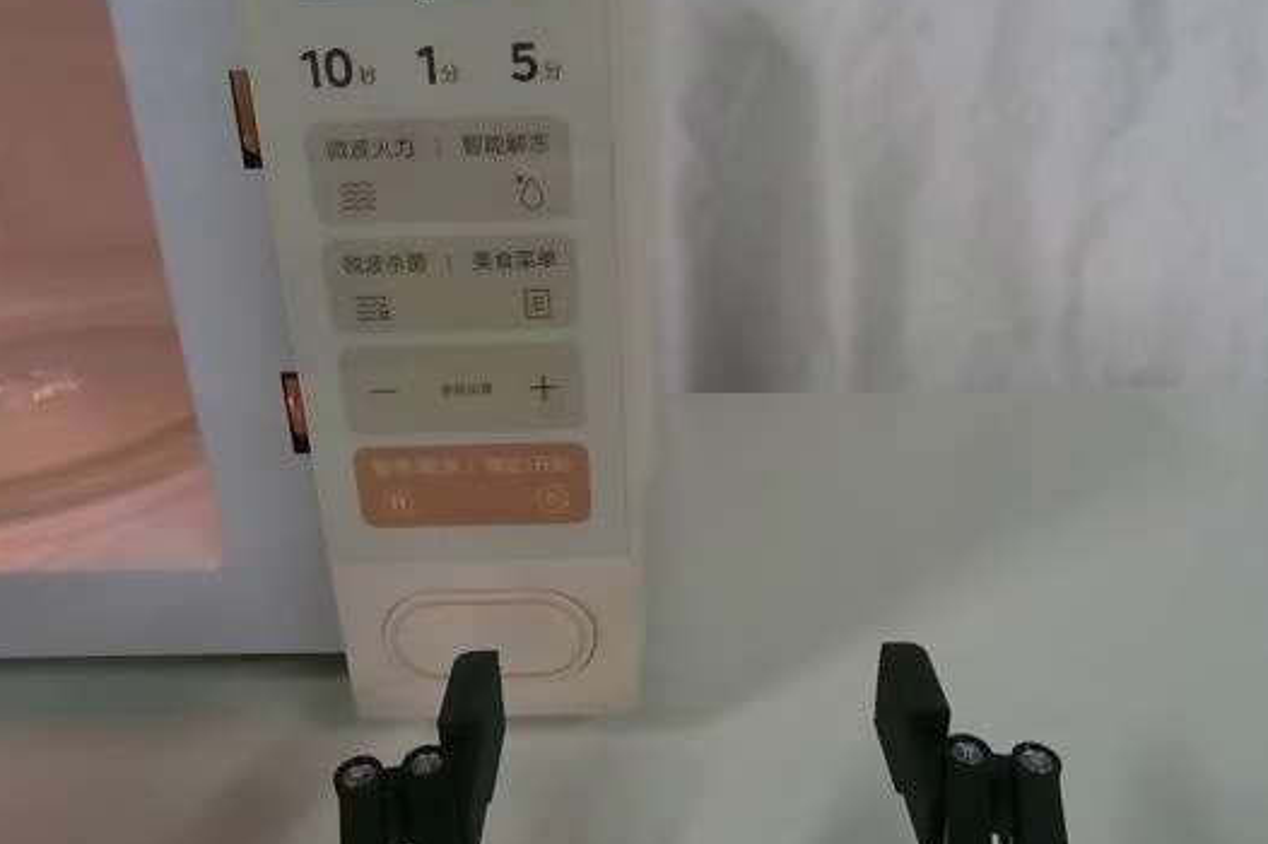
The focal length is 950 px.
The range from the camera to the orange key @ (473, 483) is 240 mm.
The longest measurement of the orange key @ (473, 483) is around 59 mm.
